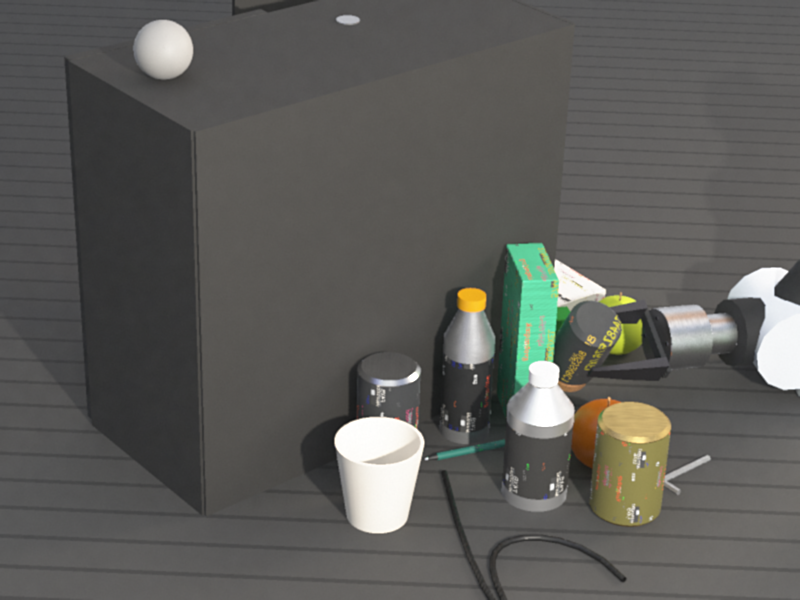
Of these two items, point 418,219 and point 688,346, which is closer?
point 418,219

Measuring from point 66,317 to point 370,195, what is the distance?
549mm

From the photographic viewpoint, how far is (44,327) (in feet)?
6.98

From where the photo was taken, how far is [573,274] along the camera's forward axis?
2.24 m

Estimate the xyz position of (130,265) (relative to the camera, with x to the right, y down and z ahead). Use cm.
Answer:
(-27.0, -3.5, 176.2)

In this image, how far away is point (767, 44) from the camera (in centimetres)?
306.3

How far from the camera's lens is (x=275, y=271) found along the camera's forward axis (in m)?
1.73

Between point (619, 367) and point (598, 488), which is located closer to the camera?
point (598, 488)

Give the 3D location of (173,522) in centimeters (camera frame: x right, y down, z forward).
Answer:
(-23.1, 22.7, 179.0)

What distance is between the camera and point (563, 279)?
222.4 centimetres

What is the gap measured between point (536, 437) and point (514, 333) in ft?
0.55

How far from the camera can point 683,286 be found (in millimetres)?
2270

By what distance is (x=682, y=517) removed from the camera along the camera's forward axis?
1.82m

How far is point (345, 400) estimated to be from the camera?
1.87 m

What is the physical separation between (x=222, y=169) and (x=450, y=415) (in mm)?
440

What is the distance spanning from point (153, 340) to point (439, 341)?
334mm

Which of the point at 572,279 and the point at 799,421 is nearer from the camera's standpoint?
the point at 799,421
